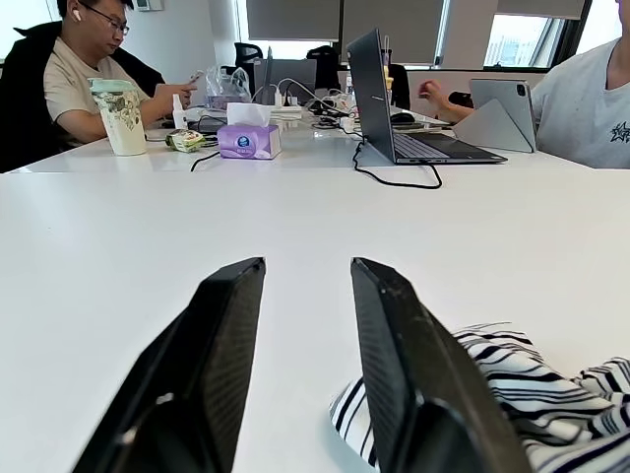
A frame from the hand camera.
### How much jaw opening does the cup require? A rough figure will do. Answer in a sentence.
I'd say 8 centimeters.

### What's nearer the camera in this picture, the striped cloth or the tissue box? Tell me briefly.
The striped cloth, it seems.

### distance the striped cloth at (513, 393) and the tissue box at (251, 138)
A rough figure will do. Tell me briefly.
~65 centimeters

